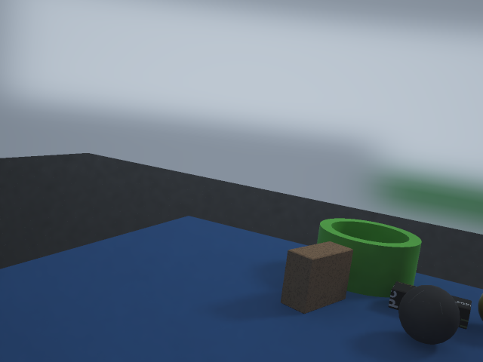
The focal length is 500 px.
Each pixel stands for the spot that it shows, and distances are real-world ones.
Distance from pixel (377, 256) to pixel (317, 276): 8.0 cm
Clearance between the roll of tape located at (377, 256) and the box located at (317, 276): 1.8 cm
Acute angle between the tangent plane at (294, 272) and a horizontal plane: 90 deg
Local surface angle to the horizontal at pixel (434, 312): 64 deg
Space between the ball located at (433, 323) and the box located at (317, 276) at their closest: 5.7 cm
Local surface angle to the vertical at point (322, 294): 0 deg
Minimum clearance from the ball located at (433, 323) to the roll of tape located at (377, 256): 6.0 cm
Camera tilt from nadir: 81 deg
